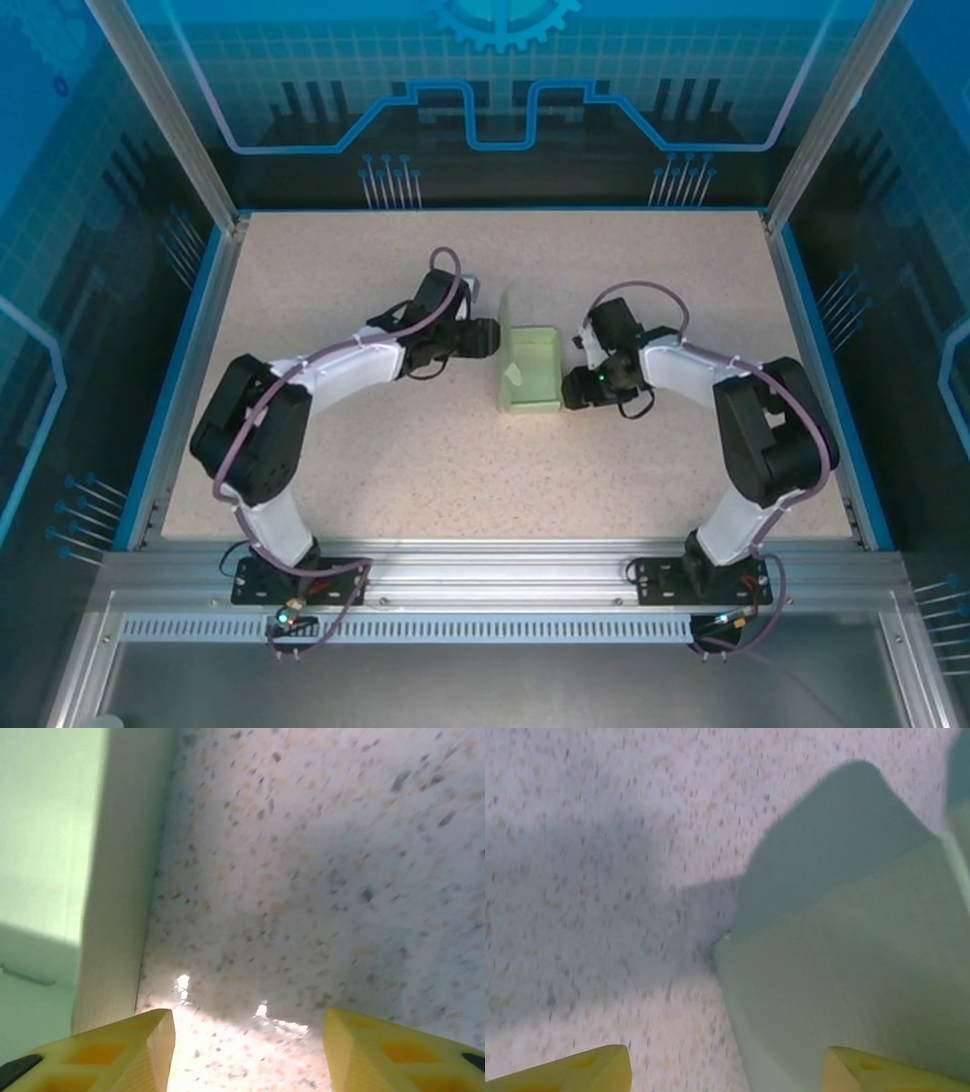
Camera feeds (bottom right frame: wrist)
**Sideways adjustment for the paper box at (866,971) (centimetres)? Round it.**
4 cm right

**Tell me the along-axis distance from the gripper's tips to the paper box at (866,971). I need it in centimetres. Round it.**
~1 cm

